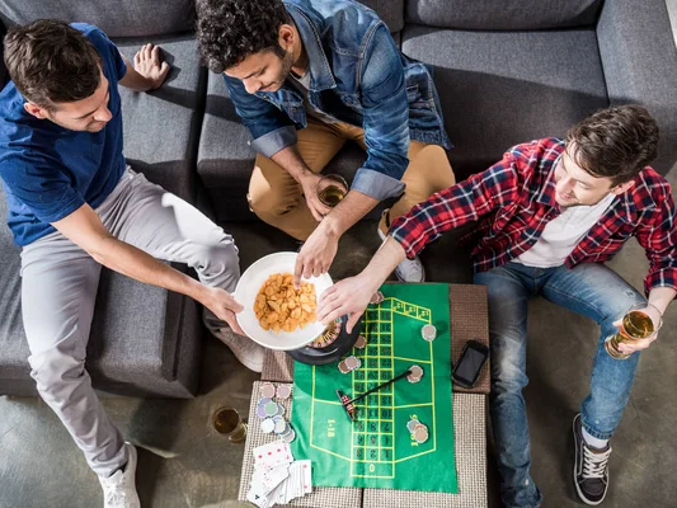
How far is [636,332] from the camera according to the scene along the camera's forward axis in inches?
66.3

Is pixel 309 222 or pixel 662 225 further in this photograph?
pixel 309 222

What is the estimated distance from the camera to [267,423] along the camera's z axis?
5.60ft

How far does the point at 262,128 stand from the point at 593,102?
1.27m

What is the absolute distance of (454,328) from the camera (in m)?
1.82

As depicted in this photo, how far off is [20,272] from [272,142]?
0.96 meters

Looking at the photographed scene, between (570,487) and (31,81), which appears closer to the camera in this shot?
(31,81)

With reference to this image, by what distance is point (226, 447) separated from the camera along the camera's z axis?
2.29 m

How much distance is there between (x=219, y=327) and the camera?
2.26 m

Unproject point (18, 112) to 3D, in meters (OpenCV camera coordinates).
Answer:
(-0.91, -0.40, 1.68)

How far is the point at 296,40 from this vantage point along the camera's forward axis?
1.65 meters

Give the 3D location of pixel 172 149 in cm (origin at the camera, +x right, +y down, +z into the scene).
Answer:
(-63, -40, 225)

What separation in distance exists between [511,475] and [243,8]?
65.8 inches

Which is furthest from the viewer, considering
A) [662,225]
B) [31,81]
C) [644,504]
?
[644,504]

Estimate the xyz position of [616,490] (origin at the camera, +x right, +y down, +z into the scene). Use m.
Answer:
(1.02, 0.87, 2.17)

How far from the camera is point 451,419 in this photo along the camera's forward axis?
1709 millimetres

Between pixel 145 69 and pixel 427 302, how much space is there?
4.84 ft

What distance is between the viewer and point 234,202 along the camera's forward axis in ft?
8.19

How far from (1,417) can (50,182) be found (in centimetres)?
123

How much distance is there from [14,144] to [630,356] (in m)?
1.97

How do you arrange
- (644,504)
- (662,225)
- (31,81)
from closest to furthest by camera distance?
(31,81), (662,225), (644,504)

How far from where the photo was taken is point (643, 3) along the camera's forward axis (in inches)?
88.6

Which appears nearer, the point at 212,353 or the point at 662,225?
the point at 662,225
